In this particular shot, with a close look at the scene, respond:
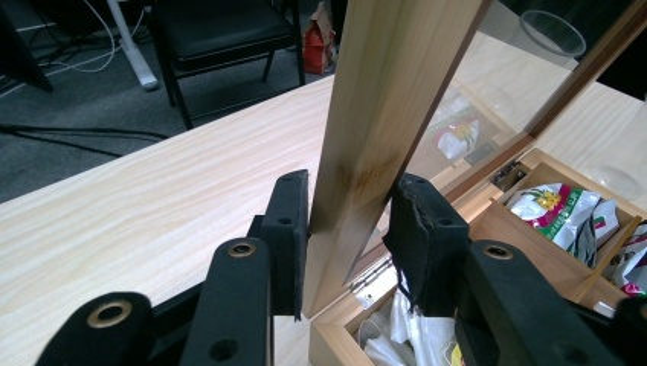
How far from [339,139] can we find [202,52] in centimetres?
100.3

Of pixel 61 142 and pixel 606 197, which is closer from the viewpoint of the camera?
pixel 606 197

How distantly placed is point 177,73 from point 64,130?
0.557 meters

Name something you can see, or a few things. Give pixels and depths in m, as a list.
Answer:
- lid [382,92]: 0.067 m

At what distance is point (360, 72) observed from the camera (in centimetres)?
6.8

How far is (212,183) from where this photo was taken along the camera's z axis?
325mm

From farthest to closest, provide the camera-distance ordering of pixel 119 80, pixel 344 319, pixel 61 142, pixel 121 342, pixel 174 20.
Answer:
pixel 119 80, pixel 61 142, pixel 174 20, pixel 344 319, pixel 121 342

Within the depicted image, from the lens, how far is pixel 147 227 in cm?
28.8

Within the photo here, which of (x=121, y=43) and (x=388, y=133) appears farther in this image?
(x=121, y=43)

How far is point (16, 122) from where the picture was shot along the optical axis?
4.310 ft

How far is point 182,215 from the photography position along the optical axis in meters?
0.298

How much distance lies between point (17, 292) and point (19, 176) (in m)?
1.222

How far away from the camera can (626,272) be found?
19.4 cm

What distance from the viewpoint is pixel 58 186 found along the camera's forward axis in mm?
314

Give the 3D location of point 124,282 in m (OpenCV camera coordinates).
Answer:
(-0.154, 0.077, 0.254)

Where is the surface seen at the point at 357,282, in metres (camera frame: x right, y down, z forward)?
(0.019, 0.055, 0.183)

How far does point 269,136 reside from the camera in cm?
37.6

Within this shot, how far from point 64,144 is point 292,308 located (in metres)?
1.530
